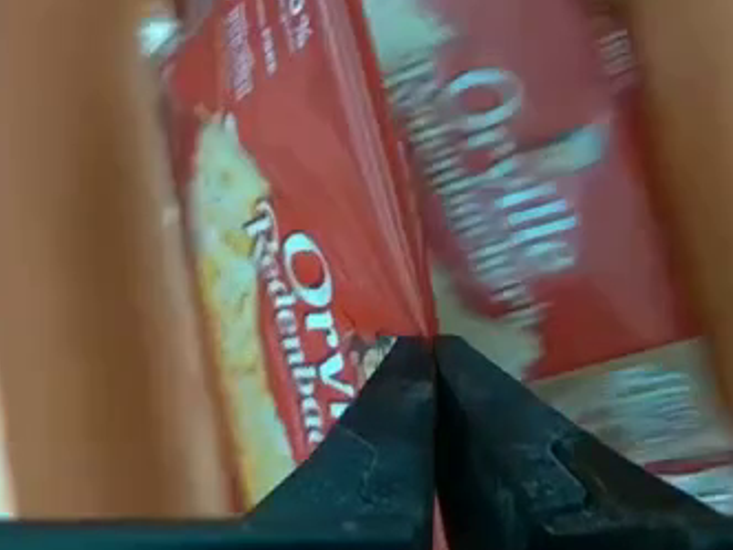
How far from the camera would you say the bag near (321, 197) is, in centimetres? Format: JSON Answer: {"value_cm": 13.0}
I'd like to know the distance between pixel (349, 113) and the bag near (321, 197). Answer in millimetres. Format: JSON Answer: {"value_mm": 18}
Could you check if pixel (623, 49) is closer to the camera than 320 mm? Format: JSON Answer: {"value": true}
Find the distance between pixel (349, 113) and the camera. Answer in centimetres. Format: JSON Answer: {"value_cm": 11.9}
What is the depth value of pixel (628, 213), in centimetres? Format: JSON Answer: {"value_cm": 16.4}
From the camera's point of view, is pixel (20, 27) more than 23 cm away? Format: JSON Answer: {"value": false}
